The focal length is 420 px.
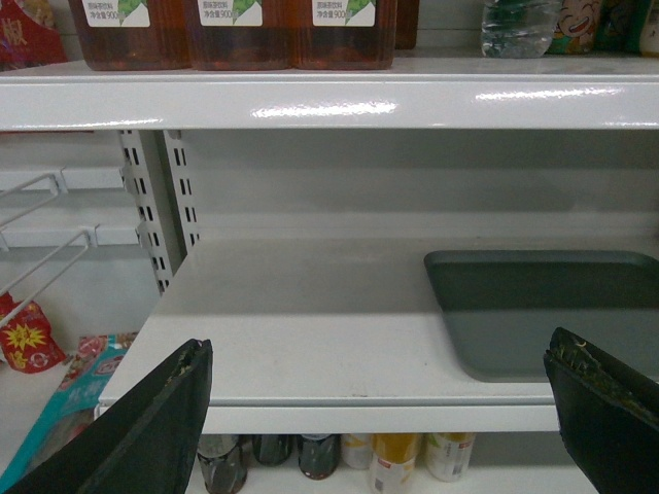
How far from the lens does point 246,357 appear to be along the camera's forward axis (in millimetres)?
457

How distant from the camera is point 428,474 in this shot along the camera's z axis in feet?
2.093

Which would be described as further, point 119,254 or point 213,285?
point 119,254

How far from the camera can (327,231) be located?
69.5 cm

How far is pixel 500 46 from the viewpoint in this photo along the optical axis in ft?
1.283

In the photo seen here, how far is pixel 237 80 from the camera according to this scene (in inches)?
10.08

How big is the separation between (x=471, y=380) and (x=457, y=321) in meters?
0.091

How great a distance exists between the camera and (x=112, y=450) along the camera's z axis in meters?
0.066

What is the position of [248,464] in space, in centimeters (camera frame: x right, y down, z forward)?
(-14.2, 32.5, 65.4)

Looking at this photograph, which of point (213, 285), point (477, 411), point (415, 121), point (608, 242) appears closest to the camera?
point (415, 121)

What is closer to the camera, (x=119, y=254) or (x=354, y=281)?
(x=354, y=281)

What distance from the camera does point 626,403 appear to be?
0.251ft

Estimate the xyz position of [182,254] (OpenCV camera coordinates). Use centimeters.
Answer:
(-27.7, -0.5, 74.0)

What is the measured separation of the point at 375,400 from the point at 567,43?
41.6cm

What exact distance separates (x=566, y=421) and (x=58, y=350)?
91.9 cm

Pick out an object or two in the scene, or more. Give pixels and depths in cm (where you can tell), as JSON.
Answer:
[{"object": "tray", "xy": [545, 309]}, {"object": "shelf", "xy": [310, 328], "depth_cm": 49.9}]

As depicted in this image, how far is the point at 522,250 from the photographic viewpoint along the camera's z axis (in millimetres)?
644

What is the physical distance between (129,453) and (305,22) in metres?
0.284
